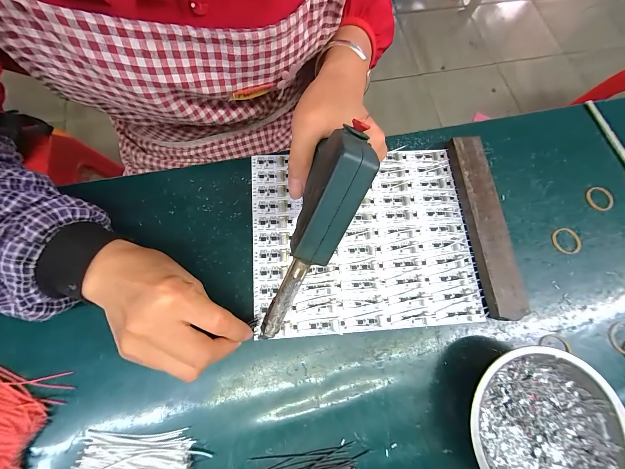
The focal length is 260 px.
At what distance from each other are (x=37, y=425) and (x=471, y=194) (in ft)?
1.496

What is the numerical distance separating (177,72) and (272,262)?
17.9 cm

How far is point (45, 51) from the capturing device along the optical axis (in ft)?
0.577

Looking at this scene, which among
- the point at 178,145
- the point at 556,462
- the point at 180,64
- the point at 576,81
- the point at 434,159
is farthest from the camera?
the point at 576,81

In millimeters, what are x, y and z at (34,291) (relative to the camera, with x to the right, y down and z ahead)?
(-212, 43, 202)

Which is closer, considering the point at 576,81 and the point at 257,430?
the point at 257,430

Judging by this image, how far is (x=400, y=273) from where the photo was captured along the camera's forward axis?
0.276 m

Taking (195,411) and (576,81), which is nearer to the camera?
(195,411)

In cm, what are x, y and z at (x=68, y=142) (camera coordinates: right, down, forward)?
(-55.1, -20.9, 59.8)

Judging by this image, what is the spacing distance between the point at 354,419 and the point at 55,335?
0.947 feet

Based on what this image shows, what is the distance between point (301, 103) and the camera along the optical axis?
20.7 cm

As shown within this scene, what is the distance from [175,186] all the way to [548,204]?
1.394 ft

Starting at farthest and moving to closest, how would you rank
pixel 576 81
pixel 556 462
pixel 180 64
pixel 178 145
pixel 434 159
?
pixel 576 81 > pixel 178 145 > pixel 434 159 > pixel 556 462 > pixel 180 64

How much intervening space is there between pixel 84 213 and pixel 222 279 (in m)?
0.129

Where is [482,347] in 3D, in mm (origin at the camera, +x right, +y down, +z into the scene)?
(169, 111, 261)

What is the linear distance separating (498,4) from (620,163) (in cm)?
233.2

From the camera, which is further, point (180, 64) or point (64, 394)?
point (64, 394)

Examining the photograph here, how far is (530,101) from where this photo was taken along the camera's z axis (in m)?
1.194

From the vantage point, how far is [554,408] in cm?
23.7

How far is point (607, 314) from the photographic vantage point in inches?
10.65

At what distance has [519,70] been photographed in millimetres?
1332

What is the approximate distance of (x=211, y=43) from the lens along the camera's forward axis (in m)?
0.196

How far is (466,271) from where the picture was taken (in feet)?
0.914
